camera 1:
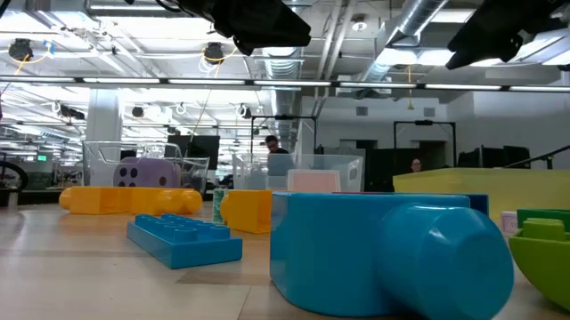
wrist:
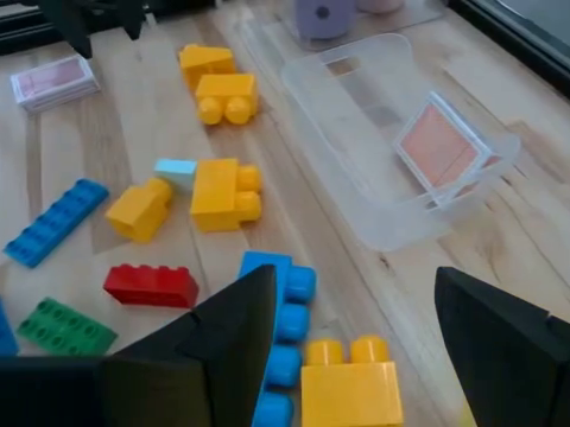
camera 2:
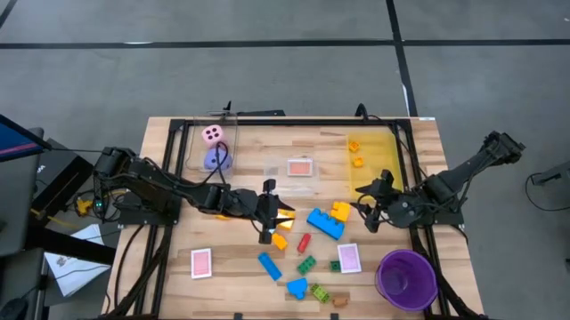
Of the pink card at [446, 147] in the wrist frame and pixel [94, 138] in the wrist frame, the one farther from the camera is pixel [94, 138] in the wrist frame.
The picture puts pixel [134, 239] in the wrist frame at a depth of 14.3 in.
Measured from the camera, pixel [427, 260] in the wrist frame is 12.7 in away.
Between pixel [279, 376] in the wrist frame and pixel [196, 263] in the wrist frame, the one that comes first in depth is pixel [279, 376] in the wrist frame.
